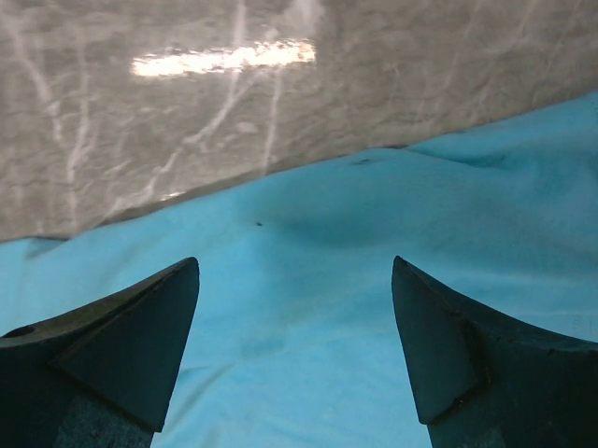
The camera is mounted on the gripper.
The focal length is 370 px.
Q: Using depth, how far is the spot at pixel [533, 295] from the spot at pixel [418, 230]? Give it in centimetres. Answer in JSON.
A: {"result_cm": 6.1}
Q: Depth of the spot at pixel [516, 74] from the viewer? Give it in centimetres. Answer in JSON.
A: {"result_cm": 13.4}
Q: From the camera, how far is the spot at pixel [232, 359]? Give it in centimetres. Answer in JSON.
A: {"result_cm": 22.6}
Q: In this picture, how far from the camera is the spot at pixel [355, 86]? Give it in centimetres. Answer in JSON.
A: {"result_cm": 14.9}
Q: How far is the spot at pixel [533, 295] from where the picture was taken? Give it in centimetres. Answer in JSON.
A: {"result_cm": 16.5}
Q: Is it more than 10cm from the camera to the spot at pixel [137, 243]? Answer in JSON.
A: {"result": true}
